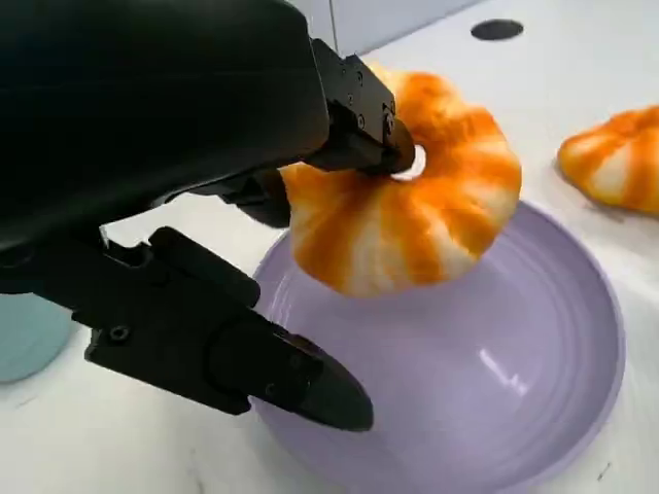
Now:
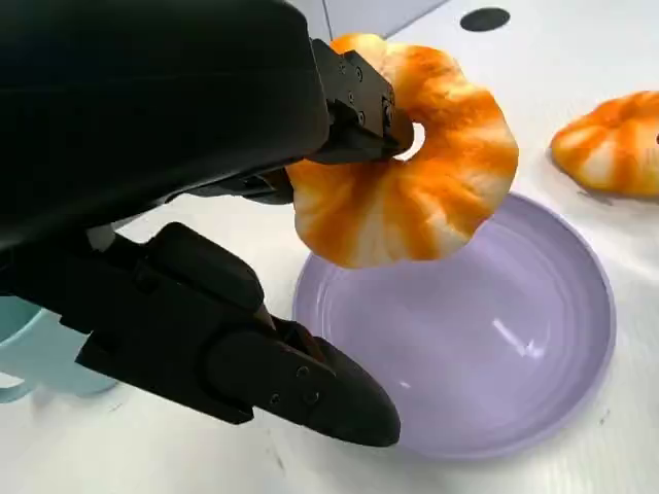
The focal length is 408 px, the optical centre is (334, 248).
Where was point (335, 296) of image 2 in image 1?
[299, 298]
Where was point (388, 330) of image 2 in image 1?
[354, 342]
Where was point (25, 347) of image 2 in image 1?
out of view
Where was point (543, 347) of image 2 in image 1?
[531, 382]
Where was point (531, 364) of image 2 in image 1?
[518, 397]
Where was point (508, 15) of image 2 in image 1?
[521, 28]
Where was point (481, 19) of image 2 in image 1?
[493, 29]
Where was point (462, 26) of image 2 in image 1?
[474, 34]
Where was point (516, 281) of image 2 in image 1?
[507, 299]
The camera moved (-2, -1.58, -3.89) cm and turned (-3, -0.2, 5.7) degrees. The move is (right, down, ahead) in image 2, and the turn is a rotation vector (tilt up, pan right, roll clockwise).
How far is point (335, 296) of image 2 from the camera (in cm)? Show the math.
Match in image 1: (299, 298)
Lens distortion: small
Without the rotation = (299, 298) rotated by (3, 0.2, -5.7) degrees = (305, 280)
Disparity in x = 305 - 335 = -30 px
Pixels from centre = 305 - 334 = -29 px
Depth = (focal length * move right - pixels from centre * move ahead) / disparity = (408 * (-2) - (-29) * (-3.89)) / (-30) = (-816 - 112.81) / (-30) = -928.81 / (-30) = 31.0 cm
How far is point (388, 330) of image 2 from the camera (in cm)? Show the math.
Match in image 1: (354, 342)
Lens distortion: small
Without the rotation = (354, 342) rotated by (3, 0.2, -5.7) degrees = (363, 317)
Disparity in x = 363 - 388 = -25 px
Pixels from centre = 363 - 334 = 29 px
Depth = (focal length * move right - pixels from centre * move ahead) / disparity = (408 * (-2) - 29 * (-3.89)) / (-25) = (-816 - (-112.81)) / (-25) = -703.19 / (-25) = 28.1 cm
